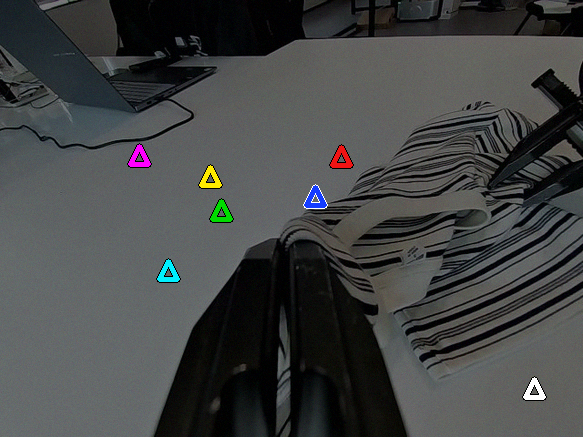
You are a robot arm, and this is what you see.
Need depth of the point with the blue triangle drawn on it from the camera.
Around 30.7 centimeters.

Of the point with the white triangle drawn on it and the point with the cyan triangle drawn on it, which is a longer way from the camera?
The point with the cyan triangle drawn on it is deeper.

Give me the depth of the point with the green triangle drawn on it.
Depth: 31.2 centimeters.

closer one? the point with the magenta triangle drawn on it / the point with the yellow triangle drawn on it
The point with the yellow triangle drawn on it is in front.

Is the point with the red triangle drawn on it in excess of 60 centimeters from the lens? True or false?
false

